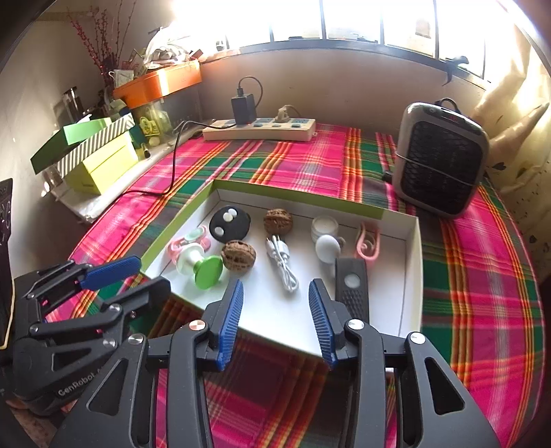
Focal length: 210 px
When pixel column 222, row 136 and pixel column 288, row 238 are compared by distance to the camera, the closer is pixel column 288, row 238.
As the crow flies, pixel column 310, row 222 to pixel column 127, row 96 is 61.5 cm.
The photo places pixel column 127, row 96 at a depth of 40.1 cm.
